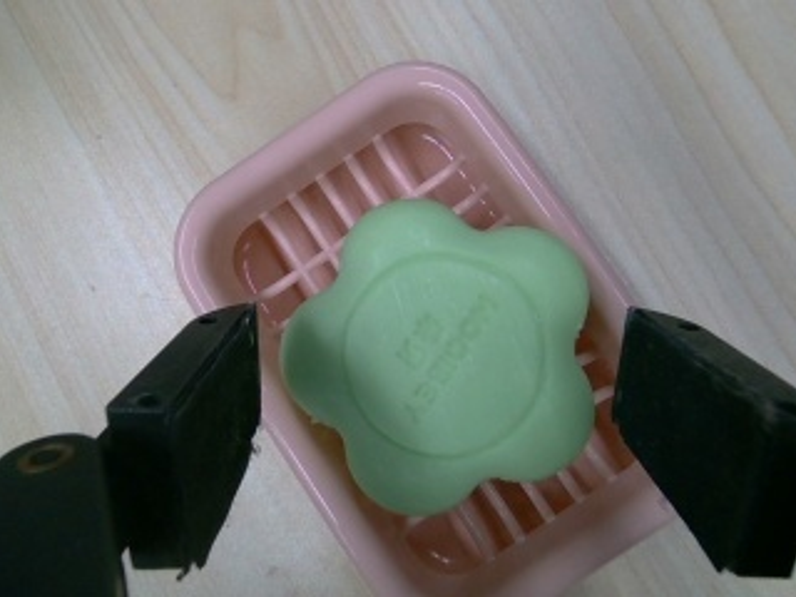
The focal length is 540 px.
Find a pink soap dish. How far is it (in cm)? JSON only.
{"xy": [409, 138], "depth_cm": 14.4}
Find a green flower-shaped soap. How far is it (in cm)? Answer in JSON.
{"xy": [431, 366], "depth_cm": 10.1}
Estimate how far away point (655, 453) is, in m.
0.085
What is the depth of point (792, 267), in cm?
14.5
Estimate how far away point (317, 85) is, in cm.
16.1
